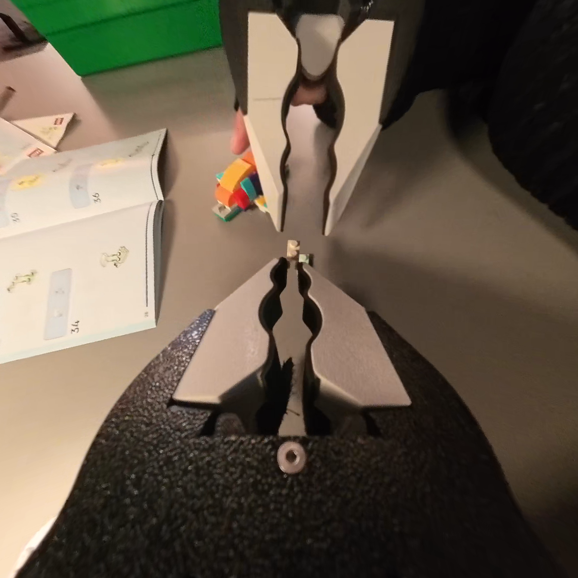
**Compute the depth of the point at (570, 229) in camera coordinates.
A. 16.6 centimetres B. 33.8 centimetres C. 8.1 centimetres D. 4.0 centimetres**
A

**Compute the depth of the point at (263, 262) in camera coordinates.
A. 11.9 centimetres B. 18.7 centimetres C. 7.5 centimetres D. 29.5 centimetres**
B

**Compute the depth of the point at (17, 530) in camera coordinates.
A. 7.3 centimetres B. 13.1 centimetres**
B

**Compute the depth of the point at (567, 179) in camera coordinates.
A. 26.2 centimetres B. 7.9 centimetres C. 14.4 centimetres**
C

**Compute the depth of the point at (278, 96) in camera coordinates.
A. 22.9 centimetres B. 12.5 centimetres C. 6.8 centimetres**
B

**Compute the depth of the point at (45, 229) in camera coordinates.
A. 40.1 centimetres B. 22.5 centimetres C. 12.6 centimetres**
B

